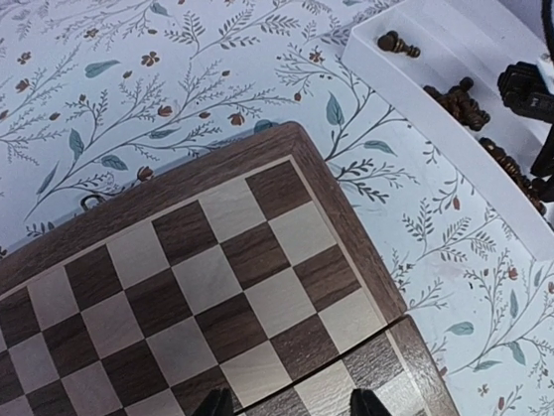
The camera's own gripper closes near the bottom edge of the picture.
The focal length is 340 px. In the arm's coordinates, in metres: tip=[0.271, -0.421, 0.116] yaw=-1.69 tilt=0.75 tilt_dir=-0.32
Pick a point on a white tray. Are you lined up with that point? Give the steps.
White tray: at (463, 40)
Going straight down, the gripper lands at: (265, 372)
Offset right in the image ≈ 0.215 m
Offset up in the image ≈ 0.317 m
Image right, in the arm's axes = (cos(yaw), sin(yaw)) = (cos(-1.69), sin(-1.69)) = (-0.119, -0.993)
Image up, in the arm's axes = (-sin(yaw), cos(yaw)) = (0.993, -0.119)
Move = offset right · image right + offset up · image up = 0.215 · (-0.119, -0.993) + 0.317 · (0.993, -0.119) = (0.289, -0.251) m
New position = tip + move = (0.271, -0.421) + (0.289, -0.251) = (0.560, -0.672) m
Length of the move = √(0.289² + (-0.251)²) = 0.383 m
Lined up (within 0.02 m)? 0.383 ≥ 0.02, so no
